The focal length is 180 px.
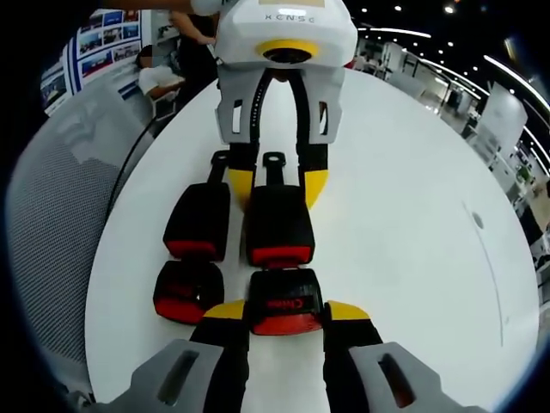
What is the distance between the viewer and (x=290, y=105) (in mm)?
365

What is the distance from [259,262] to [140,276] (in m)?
0.124

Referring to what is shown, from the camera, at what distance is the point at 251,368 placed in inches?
3.92

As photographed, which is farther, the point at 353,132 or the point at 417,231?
the point at 353,132

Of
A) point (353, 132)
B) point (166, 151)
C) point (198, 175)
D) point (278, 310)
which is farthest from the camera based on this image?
point (353, 132)

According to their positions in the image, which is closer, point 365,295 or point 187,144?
point 365,295

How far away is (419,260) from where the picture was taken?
0.518ft

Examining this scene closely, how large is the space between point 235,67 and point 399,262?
0.223 m

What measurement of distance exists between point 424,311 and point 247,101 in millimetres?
249

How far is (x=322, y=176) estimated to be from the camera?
0.534 ft

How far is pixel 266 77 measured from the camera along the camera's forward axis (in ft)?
0.340

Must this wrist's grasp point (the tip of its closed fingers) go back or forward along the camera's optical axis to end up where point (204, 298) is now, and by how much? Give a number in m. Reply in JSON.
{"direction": "back", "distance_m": 0.019}

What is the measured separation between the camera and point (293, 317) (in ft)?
0.333

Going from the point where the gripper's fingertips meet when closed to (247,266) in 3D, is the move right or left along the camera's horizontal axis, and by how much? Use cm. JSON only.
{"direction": "left", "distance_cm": 3.3}

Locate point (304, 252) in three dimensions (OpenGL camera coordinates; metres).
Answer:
(0.018, -0.030, -0.137)

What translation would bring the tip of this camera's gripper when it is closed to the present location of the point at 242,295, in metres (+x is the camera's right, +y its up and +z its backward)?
(-0.035, -0.005, -0.010)

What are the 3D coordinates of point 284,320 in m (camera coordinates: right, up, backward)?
(0.002, -0.068, -0.101)

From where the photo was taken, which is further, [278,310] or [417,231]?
[417,231]

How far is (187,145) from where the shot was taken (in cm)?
25.5

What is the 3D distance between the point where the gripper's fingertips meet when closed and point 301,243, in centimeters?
4.1

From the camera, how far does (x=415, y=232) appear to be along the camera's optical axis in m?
0.180

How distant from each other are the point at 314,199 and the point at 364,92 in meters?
0.644

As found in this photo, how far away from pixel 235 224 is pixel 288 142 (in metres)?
0.159

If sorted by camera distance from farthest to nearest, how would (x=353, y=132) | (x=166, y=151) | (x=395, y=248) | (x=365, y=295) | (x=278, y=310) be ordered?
(x=353, y=132) > (x=166, y=151) > (x=395, y=248) > (x=365, y=295) > (x=278, y=310)

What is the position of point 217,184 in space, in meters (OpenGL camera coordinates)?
(-0.062, 0.028, -0.171)

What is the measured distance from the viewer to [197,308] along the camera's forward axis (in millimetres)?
102

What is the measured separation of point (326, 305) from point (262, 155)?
0.666 ft
